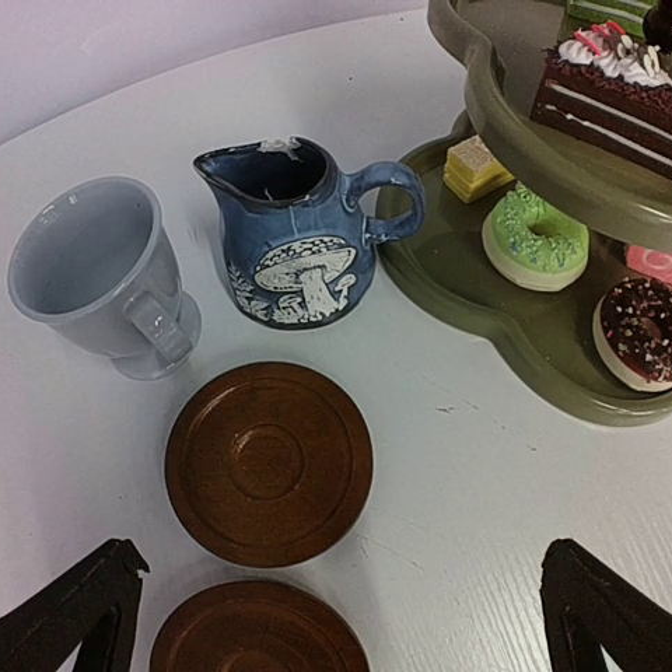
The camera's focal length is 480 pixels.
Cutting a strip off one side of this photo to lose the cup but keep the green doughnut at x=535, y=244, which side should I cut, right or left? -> Left.
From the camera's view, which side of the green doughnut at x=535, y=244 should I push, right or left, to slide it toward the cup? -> Right.
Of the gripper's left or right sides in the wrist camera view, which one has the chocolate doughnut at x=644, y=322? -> Right.
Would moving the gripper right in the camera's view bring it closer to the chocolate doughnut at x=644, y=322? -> Yes.
